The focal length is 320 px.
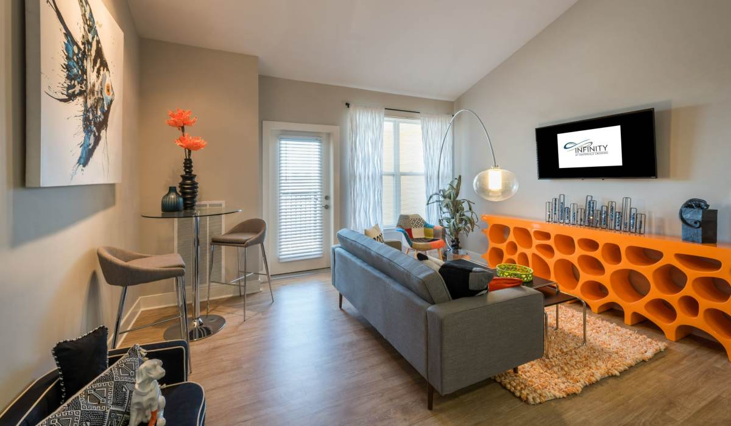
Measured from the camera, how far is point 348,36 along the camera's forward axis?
12.1 ft

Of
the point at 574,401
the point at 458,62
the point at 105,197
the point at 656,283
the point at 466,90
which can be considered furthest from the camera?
the point at 466,90

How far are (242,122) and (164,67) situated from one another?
885 mm

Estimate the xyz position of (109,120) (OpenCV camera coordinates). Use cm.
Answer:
(-170, -61, 216)

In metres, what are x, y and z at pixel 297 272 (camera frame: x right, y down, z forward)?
(-0.97, 0.85, 4.64)

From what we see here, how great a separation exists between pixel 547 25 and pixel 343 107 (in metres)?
2.76

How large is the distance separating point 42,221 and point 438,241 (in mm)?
3913

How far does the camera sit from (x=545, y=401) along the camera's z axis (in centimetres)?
192

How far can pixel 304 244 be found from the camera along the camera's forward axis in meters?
4.65

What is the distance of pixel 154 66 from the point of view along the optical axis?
10.8 feet

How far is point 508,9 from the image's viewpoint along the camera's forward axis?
3561mm

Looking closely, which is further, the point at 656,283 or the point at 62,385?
the point at 656,283

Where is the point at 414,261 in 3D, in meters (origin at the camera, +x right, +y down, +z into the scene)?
(0.32, 0.32, 2.09)

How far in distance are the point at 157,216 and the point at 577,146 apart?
13.9 ft

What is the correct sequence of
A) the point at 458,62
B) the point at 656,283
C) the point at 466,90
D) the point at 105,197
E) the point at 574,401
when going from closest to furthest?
the point at 574,401 → the point at 105,197 → the point at 656,283 → the point at 458,62 → the point at 466,90

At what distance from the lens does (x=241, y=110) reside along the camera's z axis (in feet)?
12.2

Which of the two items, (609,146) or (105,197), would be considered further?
(609,146)

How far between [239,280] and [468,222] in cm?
306

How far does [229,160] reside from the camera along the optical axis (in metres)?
3.67

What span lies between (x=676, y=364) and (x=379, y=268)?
224 centimetres

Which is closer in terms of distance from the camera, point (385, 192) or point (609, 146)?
point (609, 146)

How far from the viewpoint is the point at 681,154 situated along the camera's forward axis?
9.55 feet

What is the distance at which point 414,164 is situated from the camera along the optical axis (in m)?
5.35
